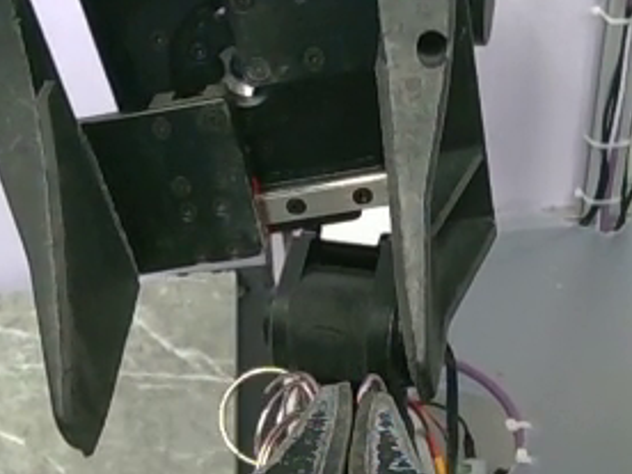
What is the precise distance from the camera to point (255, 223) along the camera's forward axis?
259mm

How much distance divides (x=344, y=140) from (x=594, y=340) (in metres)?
0.45

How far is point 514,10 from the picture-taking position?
2.446 feet

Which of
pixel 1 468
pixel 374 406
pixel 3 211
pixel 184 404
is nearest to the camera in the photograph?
pixel 374 406

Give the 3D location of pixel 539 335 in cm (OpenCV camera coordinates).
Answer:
(16.7, 7.3, 65.5)

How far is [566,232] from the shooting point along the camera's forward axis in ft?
2.57

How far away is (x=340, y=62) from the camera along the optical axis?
0.23 m

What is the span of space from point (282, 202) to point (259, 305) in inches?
18.30

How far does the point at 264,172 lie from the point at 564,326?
1.496 feet

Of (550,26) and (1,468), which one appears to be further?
(550,26)

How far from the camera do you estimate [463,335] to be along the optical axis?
26.02 inches

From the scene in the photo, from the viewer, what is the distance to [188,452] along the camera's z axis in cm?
57.9

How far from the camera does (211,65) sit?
250 mm

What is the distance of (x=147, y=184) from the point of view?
255 millimetres

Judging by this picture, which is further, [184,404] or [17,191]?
[184,404]

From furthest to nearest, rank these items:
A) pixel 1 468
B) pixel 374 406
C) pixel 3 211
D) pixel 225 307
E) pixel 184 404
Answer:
pixel 3 211, pixel 225 307, pixel 184 404, pixel 1 468, pixel 374 406

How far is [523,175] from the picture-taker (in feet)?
2.68

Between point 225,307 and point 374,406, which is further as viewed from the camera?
point 225,307

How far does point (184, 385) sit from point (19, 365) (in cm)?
13.0

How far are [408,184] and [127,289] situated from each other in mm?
90

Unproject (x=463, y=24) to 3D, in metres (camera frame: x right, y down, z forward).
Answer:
(0.036, -0.051, 0.219)

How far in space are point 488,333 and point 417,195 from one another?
1.590 feet

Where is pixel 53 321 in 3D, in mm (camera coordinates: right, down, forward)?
(-58, 19, 204)
